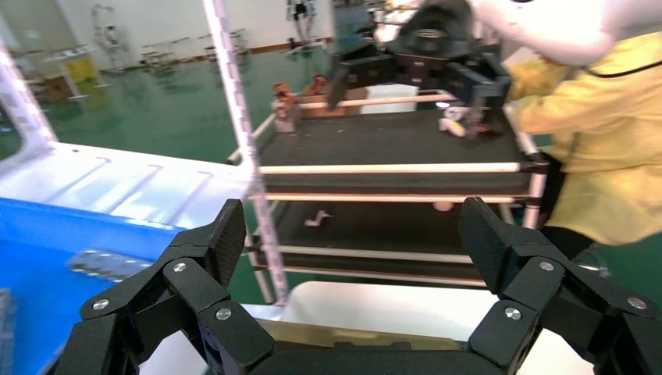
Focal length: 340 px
Seen from the camera, the spot at pixel (257, 190) lies at a depth of 68 cm.
The yellow jacket at (593, 155) appears at a camera distance of 108 cm.
Measured point to point, the spot at pixel (128, 162) and the spot at pixel (368, 190) are 70 cm apart.
The z-distance from the camera to the spot at pixel (260, 160) is 132 cm.
From the lens, the spot at pixel (128, 162) is about 70 cm away.
